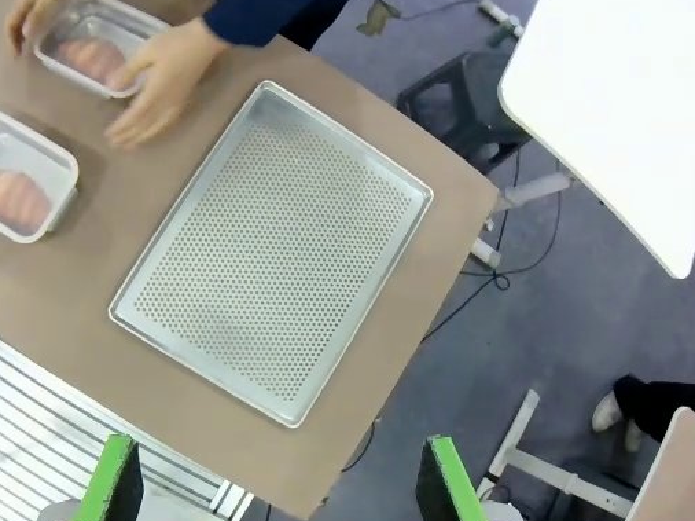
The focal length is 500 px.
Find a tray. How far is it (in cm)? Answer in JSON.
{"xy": [254, 285], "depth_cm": 67.8}
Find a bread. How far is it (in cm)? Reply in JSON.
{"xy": [10, 195], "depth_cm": 58.8}
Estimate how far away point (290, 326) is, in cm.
68.4
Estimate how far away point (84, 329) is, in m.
0.647
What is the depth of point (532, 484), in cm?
172.5
